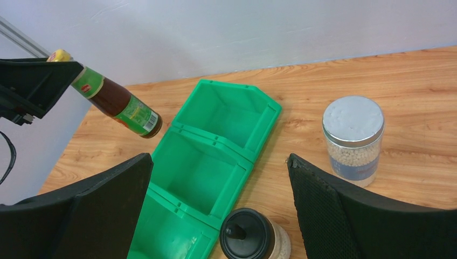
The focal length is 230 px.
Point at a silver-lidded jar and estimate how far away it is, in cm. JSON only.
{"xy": [353, 120], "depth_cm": 23.6}
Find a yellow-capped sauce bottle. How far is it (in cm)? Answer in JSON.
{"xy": [111, 98], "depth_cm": 34.7}
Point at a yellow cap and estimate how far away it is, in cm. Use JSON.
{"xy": [61, 56], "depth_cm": 29.8}
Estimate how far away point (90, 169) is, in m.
0.648
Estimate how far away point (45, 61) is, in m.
0.276
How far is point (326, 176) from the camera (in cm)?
10.0
